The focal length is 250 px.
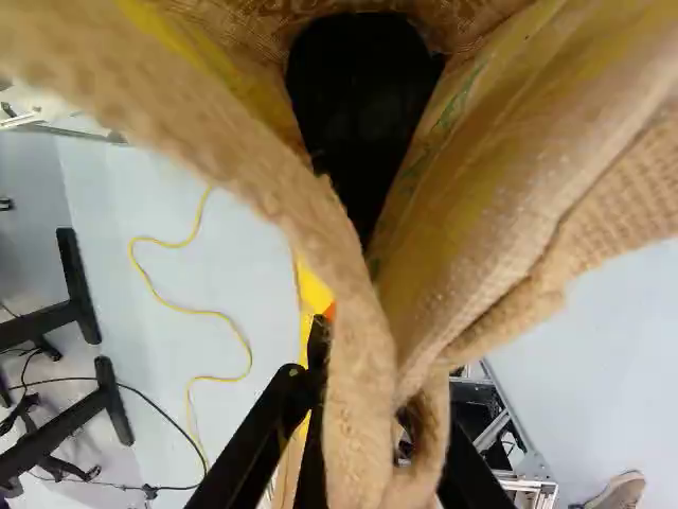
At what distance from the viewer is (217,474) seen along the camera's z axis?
83 mm

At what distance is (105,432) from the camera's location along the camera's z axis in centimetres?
151.1

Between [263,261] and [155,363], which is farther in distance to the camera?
[155,363]

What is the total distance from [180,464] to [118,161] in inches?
65.11

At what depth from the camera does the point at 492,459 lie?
1.567ft

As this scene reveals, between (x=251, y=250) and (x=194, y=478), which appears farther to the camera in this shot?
(x=194, y=478)

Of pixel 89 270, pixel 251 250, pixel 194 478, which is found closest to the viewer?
pixel 251 250

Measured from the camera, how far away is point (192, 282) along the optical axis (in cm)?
110.8

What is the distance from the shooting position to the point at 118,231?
3.631 feet

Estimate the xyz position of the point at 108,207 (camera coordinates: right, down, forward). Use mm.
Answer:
(-1048, -255, 1084)

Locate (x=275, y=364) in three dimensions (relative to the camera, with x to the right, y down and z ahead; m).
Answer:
(-0.328, 0.443, 1.139)

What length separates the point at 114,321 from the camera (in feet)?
4.088

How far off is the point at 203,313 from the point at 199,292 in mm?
101

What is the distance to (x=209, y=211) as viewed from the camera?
1000 millimetres

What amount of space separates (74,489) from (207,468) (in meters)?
1.436

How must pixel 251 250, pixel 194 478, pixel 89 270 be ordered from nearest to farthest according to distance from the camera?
pixel 251 250
pixel 89 270
pixel 194 478

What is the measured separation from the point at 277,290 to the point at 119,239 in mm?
769

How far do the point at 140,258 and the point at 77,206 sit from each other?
37.5 cm

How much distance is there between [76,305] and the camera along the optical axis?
3.905ft

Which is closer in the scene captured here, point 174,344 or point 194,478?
point 174,344

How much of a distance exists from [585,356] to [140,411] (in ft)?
6.980

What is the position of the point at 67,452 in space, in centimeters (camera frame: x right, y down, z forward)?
(-196.5, 129.9, 166.8)

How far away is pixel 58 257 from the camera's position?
120.6cm
